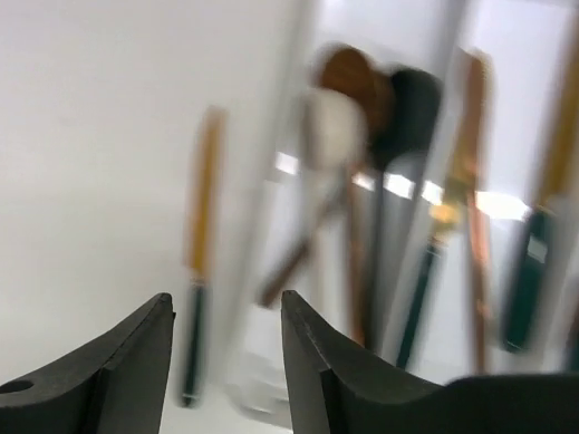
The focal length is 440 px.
Tell me the sideways distance I'd have to cover to line up with the tray near 269,230. (Unit: mm) Roughly is fine. Just the number. Count left as positive.
-23

How far do the fingertips need to slide left or right to match up with the knife near 198,253 in mm? Roughly is fine. Just the number. Positive means left.
23

what depth is the tray near 269,230 at
(Unit: mm) Roughly is fine. Just the number.
277

